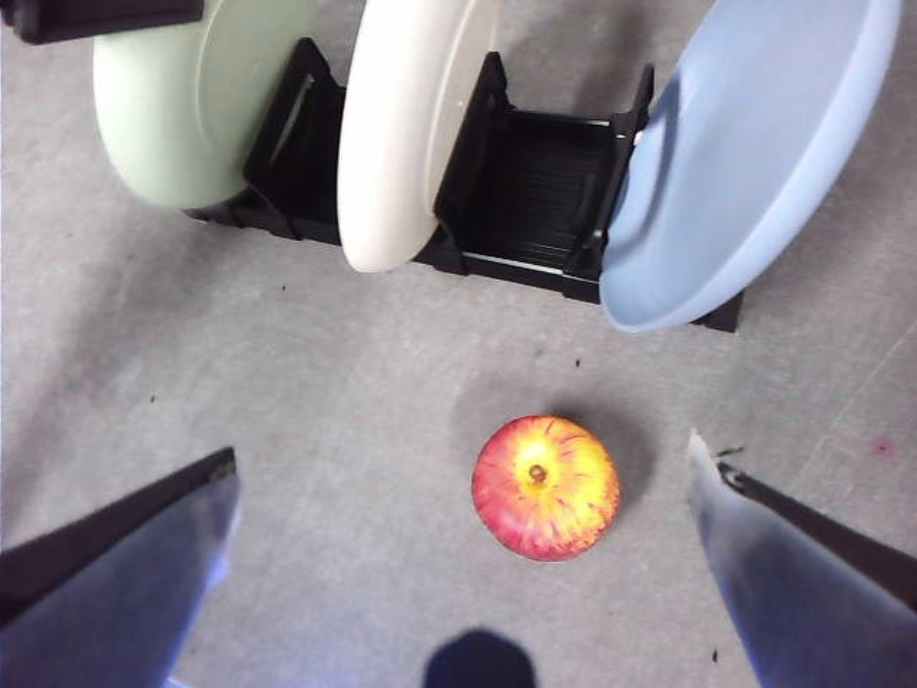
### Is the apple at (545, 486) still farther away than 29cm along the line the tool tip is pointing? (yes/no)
no

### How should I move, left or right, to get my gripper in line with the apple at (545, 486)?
The answer is right.

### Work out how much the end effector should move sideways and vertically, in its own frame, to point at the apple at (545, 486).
Move the gripper 3.6cm to the right and 10.3cm down.

